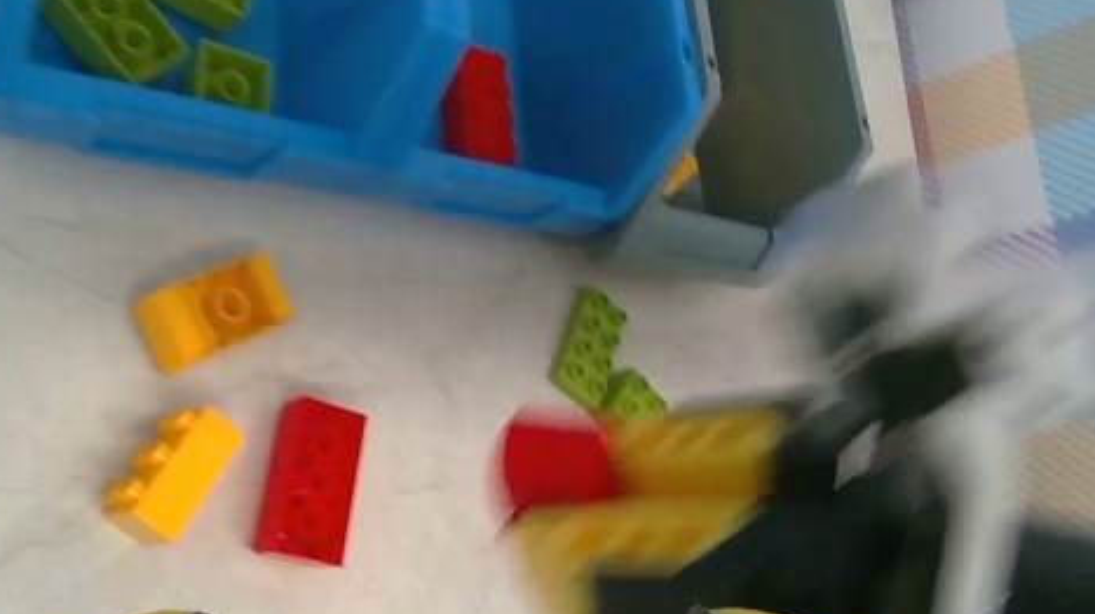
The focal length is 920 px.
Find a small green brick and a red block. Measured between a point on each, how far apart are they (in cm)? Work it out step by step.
Small green brick: pixel (235, 78), depth ≈ 38.5 cm
Red block: pixel (320, 441), depth ≈ 37.9 cm
Gap in the image plane ≈ 15.6 cm
Depth gap = 38.5 - 37.9 = 0.6 cm
Total distance = √(gap in the image plane² + depth gap²) = √(15.6² + 0.6²) = 15.6 cm
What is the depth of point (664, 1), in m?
0.444
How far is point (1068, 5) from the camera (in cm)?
81.6
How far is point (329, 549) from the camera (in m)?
0.370
